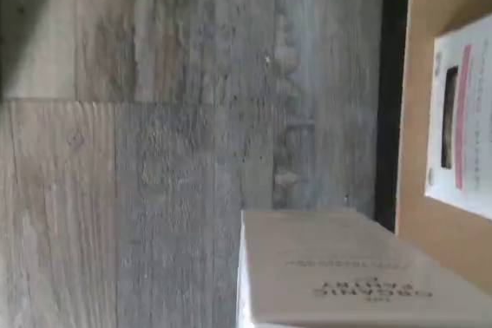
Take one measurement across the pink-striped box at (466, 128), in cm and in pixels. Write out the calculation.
True size ≈ 12.1 cm
Endpoints: (466, 25), (466, 210)
Apparent size = 210 − 25 = 185 px
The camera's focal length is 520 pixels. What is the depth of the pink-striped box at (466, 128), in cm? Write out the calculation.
Depth = focal length × true size ÷ apparent size = 520 × 12.1 ÷ 185 = 34.0 cm
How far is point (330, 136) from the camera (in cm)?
47.6
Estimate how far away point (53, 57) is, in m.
0.458
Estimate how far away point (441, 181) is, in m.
0.379
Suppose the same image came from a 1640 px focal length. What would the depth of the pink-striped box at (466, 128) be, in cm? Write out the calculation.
Depth = focal length × true size ÷ apparent size = 1640 × 12.1 ÷ 185 = 107.3 cm
